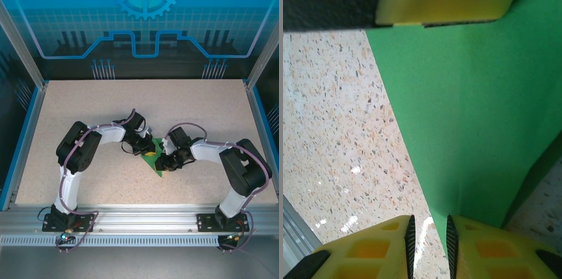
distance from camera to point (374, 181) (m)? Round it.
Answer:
0.13
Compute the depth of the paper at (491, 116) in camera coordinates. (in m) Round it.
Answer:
0.07
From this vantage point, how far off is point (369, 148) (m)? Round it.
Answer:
0.13
